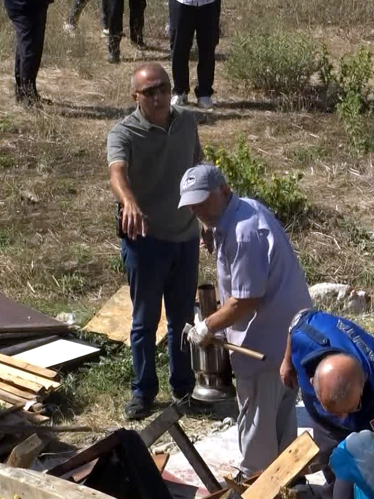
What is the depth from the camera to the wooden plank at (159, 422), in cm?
532.0
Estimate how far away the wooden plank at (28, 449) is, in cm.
534.8
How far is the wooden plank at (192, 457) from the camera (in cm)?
557.0
